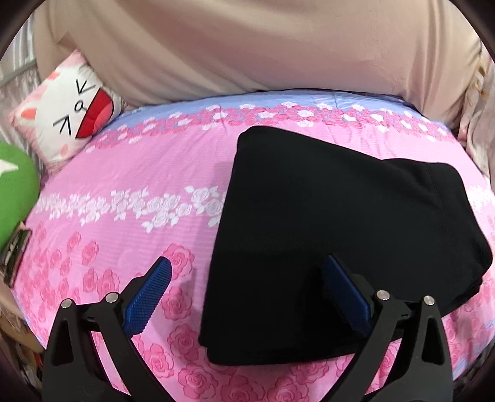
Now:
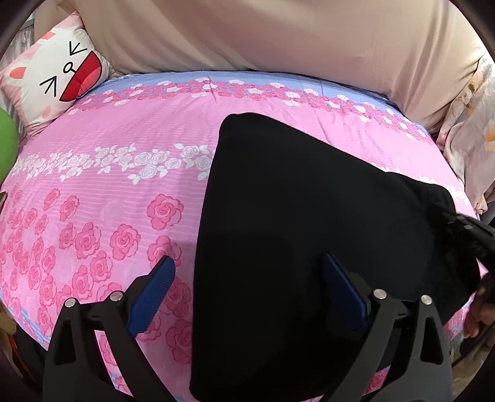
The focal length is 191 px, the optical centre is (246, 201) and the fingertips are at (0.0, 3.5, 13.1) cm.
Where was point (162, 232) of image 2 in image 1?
[174, 283]
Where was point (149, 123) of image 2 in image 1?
[160, 164]
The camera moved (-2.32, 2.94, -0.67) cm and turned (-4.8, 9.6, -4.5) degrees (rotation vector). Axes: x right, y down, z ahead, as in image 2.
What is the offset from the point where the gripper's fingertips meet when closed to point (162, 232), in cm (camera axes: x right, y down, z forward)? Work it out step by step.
In image 1: (174, 283)
Lens distortion: too large to triangulate
Estimated depth ≈ 15.5 cm
Right of the camera ≈ -7.4 cm
Down from the camera ≈ 2.7 cm
From the fingertips = (right, down, depth) − fingertips = (-7.4, 2.7, 15.5) − (0.0, 3.5, 13.1) = (-7.4, -0.8, 2.4) cm
If I closed now, would that point be between the fingertips? no
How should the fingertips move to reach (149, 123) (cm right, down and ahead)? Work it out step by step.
In image 1: (160, 164)
Lens distortion: too large to triangulate
Estimated depth ≈ 26.3 cm
Right of the camera ≈ -15.8 cm
Down from the camera ≈ -12.7 cm
From the fingertips = (right, down, depth) − fingertips = (-15.8, -12.7, 26.3) − (0.0, 3.5, 13.1) = (-15.8, -16.2, 13.2) cm
If I closed now, would that point be between the fingertips? no
